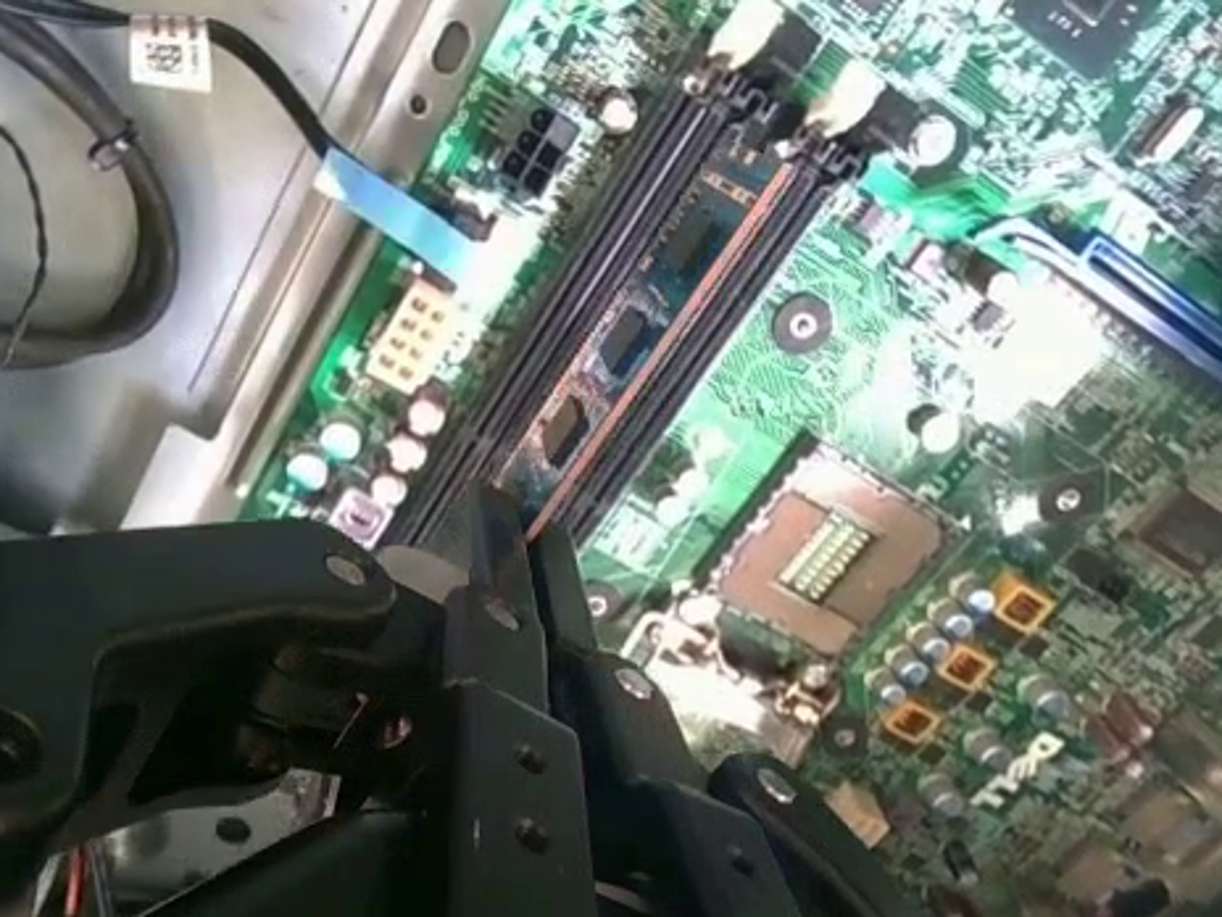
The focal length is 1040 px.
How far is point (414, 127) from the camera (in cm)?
19.9
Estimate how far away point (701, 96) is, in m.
0.18
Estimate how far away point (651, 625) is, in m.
0.24
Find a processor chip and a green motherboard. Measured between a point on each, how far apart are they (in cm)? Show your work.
Processor chip: at (1186, 530), depth ≈ 22.8 cm
Green motherboard: at (909, 451), depth ≈ 22.2 cm
Gap across the image ≈ 6.7 cm
Depth gap = 22.8 - 22.2 = 0.6 cm
Total distance = √(gap across the image² + depth gap²) = √(6.7² + 0.6²) = 6.7 cm
